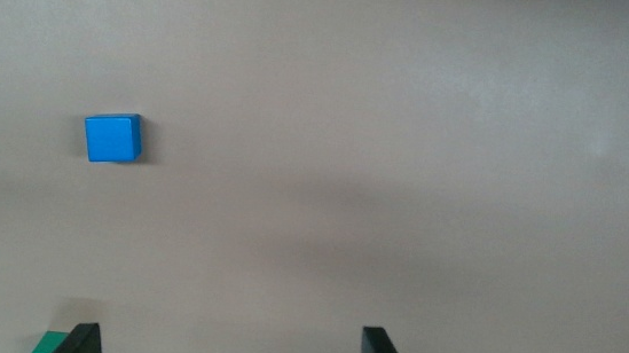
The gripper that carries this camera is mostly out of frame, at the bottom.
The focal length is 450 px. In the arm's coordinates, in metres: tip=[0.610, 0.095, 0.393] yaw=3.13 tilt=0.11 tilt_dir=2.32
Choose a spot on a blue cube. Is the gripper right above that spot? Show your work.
Blue cube: at (112, 136)
Spot straight below the gripper: (229, 163)
Error right in the image: about -0.127 m
Error up in the image: about 0.043 m
Image right, in the arm's axes = (cos(yaw), sin(yaw)) = (cos(3.13), sin(3.13)) = (-1.000, 0.012)
Image up, in the arm's axes = (-sin(yaw), cos(yaw)) = (-0.012, -1.000)
Move = error right * image right + error up * image up = -0.127 * (-1.000, 0.012) + 0.043 * (-0.012, -1.000) = (0.126, -0.045) m
Goal = tip + move = (0.610, 0.095) + (0.126, -0.045) = (0.736, 0.050) m
Distance to move = sqrt(0.126^2 + (-0.045)^2) = 0.134 m
Lined up (within 0.02 m)? 0.134 >= 0.02, so no
